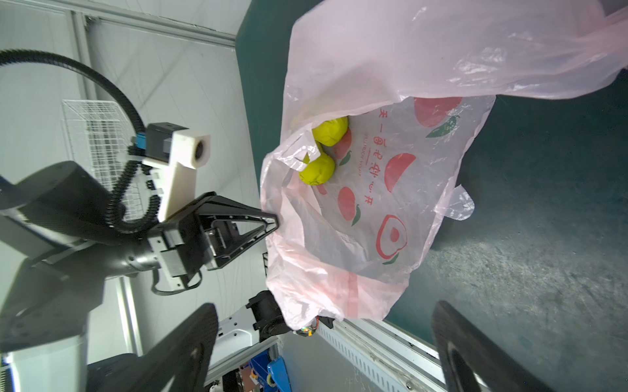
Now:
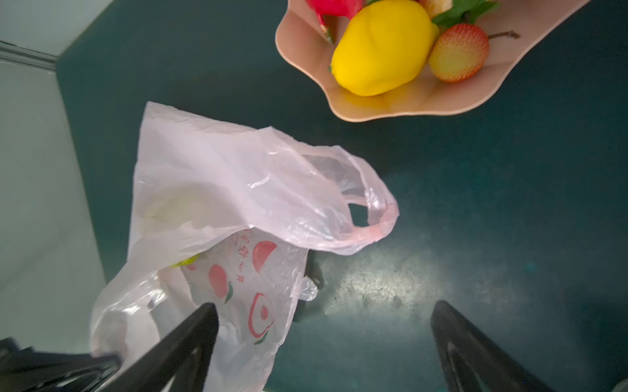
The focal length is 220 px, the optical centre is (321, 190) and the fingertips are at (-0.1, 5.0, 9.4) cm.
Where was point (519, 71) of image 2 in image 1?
out of view
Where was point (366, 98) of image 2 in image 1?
out of view
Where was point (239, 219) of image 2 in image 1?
[386, 92]
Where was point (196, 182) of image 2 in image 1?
[336, 78]
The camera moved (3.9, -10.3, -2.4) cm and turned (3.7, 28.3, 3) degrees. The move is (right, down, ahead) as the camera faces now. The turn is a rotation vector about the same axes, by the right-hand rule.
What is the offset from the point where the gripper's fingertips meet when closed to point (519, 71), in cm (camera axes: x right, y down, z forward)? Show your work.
In image 1: out of view, so can't triangulate
Depth ≈ 19.5 cm
Right of the camera ≈ 17.6 cm
Down from the camera ≈ -10.0 cm
From the fingertips = (right, down, depth) - fingertips = (17.6, -10.0, 19.5) - (-0.1, 5.0, 9.4) = (17.7, -15.0, 10.1) cm
Between the fingers? no
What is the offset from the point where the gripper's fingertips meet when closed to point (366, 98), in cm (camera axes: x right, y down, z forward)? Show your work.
In image 1: out of view, so can't triangulate
Depth ≈ 20.9 cm
Right of the camera ≈ 4.3 cm
Down from the camera ≈ -8.1 cm
From the fingertips = (right, down, depth) - fingertips = (4.3, -8.1, 20.9) - (-0.1, 5.0, 9.4) = (4.4, -13.1, 11.5) cm
Between the fingers? no
